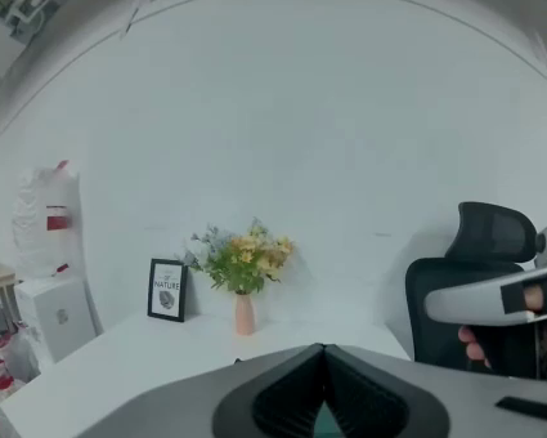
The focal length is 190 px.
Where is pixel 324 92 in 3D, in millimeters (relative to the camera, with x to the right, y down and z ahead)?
(149, -420, 577)

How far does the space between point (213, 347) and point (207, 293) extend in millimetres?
205

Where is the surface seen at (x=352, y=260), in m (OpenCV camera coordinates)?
(0.241, 0.127, 0.555)

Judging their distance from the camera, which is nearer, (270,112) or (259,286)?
(259,286)

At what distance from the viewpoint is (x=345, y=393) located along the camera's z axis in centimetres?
6.5

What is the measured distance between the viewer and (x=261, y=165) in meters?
0.613

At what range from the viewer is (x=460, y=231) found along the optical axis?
36.3 cm

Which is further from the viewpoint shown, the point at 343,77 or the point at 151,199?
the point at 151,199

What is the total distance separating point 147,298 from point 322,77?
39.66 inches

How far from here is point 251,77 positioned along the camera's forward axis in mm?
624

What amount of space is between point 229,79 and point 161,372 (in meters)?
0.885

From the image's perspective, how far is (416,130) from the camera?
521mm

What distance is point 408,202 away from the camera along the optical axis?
20.69 inches

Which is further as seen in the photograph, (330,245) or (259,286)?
(330,245)

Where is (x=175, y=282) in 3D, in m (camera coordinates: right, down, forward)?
(-0.343, 0.207, 0.634)

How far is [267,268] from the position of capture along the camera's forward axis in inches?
18.71

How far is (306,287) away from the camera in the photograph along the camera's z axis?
0.580m

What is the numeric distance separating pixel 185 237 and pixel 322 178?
48.8cm

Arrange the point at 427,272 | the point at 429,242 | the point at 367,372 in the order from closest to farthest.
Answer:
the point at 367,372 < the point at 427,272 < the point at 429,242

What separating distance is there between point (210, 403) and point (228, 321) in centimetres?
63.7

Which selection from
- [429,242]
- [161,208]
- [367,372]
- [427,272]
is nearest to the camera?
[367,372]

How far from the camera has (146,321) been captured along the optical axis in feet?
1.902

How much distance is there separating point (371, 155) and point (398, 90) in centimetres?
27.4
